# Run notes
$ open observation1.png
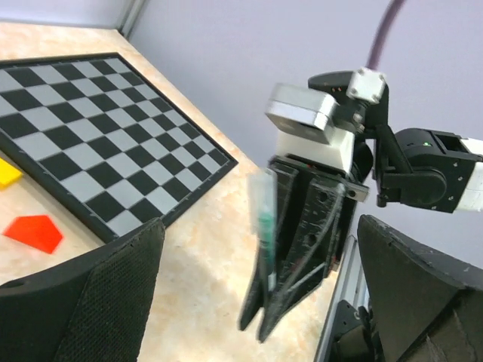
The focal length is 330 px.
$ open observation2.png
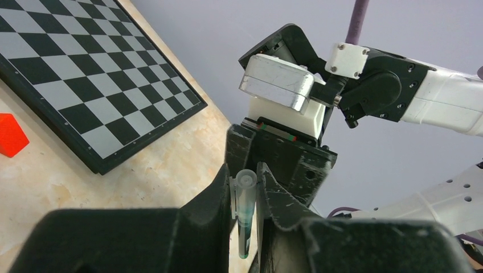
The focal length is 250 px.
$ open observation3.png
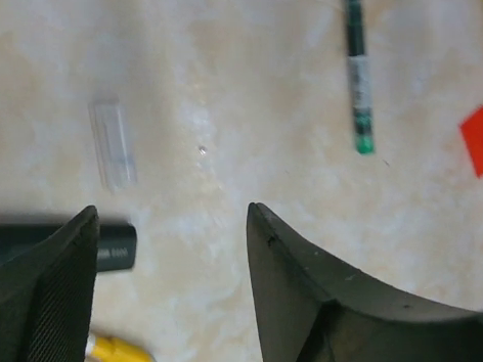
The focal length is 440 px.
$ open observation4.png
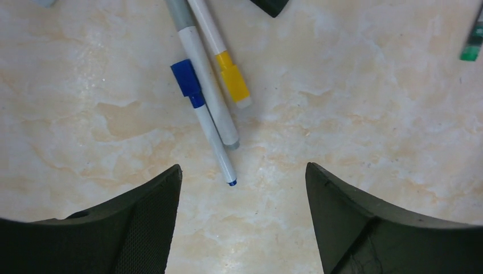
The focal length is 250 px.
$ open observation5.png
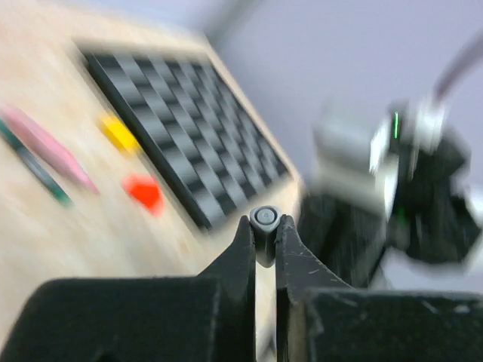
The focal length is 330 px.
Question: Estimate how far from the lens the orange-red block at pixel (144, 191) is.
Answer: 41.4 centimeters.

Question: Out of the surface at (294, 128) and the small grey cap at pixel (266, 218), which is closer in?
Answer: The small grey cap at pixel (266, 218).

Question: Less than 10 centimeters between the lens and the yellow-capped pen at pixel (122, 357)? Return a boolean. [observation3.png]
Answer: False

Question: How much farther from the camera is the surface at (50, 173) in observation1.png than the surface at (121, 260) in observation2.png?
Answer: 35.5 centimeters.

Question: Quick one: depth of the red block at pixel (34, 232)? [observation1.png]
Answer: 33.8 centimeters.

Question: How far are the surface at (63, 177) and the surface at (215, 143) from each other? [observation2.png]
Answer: 29.6 centimeters.

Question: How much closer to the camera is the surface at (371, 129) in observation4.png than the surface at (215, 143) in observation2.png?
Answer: 30.7 centimeters.

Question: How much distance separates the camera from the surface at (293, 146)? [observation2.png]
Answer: 18.4 centimeters.

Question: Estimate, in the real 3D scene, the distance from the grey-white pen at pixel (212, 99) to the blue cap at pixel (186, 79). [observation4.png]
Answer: 2.2 centimeters.

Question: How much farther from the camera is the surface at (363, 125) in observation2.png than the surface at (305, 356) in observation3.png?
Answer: 53.8 centimeters.

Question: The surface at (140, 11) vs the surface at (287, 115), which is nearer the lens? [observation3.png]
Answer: The surface at (140, 11).

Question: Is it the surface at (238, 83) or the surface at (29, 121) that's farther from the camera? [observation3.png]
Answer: The surface at (238, 83).

